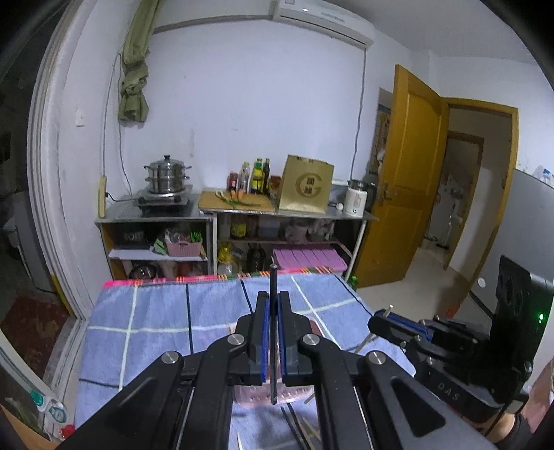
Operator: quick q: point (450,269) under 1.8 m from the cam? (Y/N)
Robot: N
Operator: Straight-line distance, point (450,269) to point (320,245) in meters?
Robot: 2.39 m
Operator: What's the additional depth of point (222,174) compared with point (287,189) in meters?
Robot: 0.28 m
